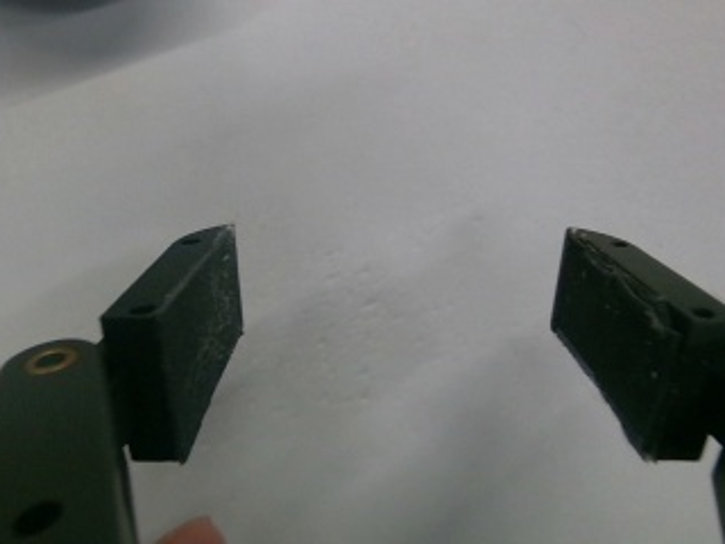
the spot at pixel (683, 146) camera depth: 161 millimeters.
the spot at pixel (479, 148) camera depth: 151 millimeters.
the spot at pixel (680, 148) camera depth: 161 millimeters.
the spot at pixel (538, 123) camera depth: 158 millimeters.
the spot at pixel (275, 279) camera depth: 129 millimeters.
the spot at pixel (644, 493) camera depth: 118 millimeters.
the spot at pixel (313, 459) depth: 113 millimeters.
